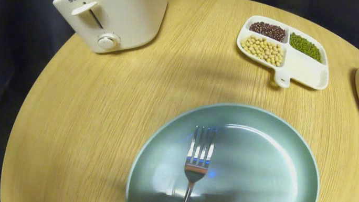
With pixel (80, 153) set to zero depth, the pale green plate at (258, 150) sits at -3.3 cm.
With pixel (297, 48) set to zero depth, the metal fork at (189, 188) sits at -8.4 cm.
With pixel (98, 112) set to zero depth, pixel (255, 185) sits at -7.9 cm.
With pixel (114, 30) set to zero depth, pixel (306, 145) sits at -8.1 cm.
